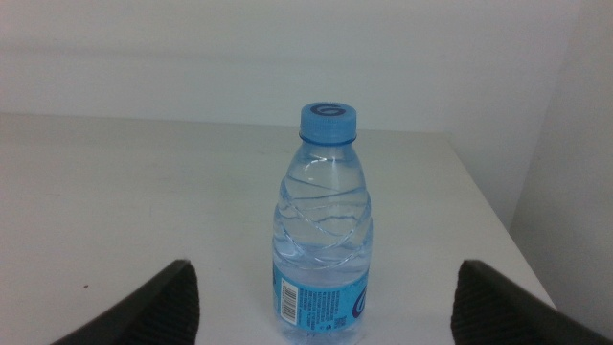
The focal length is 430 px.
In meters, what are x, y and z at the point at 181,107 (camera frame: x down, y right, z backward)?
(-0.095, -0.185, -0.643)

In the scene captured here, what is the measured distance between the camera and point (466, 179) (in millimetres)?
521

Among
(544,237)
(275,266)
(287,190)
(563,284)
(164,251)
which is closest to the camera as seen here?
(287,190)

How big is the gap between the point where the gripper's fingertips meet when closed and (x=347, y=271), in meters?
0.143

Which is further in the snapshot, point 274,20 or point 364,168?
point 274,20

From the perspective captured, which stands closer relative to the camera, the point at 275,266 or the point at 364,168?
the point at 275,266

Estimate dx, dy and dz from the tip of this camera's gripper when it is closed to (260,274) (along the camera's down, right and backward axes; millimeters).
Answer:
(53, -44, -237)

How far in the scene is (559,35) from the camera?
58.5cm

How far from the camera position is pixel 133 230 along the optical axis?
40.3 cm

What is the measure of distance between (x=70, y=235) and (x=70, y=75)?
326 mm

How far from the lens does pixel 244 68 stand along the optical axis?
0.611 metres

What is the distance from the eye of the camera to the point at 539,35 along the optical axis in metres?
0.585

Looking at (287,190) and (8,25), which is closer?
(287,190)

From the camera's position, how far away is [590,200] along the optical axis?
1.737 ft

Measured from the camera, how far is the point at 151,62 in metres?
0.611

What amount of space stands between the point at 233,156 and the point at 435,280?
0.298m

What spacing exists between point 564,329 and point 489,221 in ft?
1.271

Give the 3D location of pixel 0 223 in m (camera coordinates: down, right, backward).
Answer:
(0.048, -0.281, -0.399)

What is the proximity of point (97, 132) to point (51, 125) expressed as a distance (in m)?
0.071

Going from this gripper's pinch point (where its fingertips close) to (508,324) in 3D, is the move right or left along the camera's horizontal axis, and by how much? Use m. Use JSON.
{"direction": "right", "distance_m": 0.035}

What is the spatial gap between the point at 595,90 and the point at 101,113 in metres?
0.669

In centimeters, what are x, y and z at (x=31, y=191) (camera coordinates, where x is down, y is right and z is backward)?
(2.0, -28.5, -45.2)

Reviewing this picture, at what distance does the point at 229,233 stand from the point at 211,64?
0.298 metres

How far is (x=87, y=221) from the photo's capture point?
1.349 ft

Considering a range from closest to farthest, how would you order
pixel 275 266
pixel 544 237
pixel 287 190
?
1. pixel 287 190
2. pixel 275 266
3. pixel 544 237

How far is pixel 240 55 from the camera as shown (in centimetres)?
60.2

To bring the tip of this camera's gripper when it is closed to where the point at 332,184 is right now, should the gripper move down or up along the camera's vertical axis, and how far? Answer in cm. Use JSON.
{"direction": "up", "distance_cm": 2.5}
